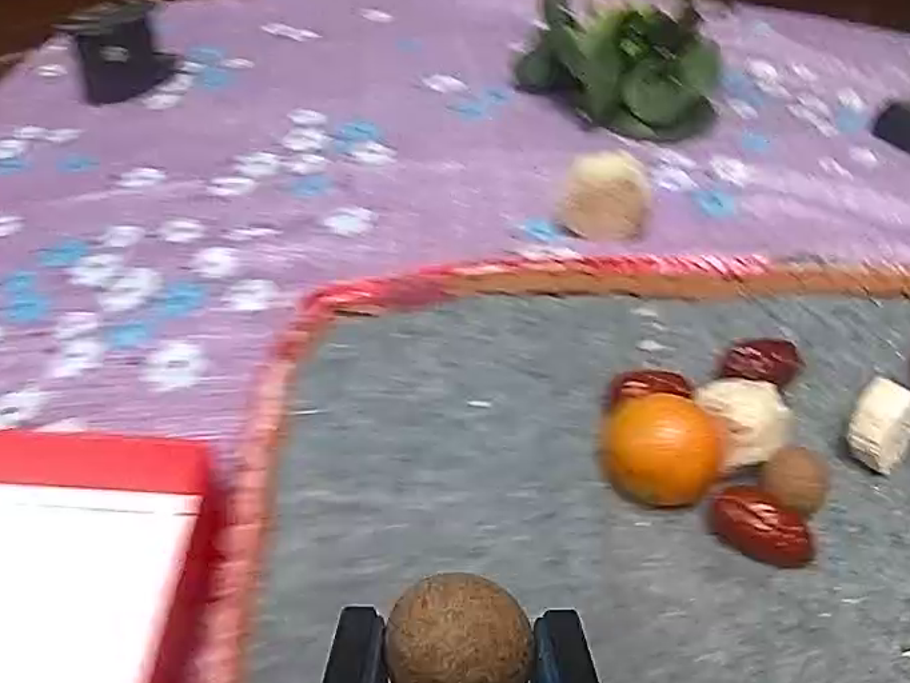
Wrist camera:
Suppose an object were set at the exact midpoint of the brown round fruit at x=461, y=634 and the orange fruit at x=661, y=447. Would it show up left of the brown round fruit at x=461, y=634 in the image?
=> no
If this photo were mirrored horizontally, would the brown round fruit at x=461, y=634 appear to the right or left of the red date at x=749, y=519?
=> right
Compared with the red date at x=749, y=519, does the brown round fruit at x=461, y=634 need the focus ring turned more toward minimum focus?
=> yes
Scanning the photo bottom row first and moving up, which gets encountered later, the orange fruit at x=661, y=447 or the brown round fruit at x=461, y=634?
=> the orange fruit
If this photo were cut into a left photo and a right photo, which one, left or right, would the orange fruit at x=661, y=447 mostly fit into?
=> right
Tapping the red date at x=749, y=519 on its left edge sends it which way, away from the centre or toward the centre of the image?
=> away from the centre
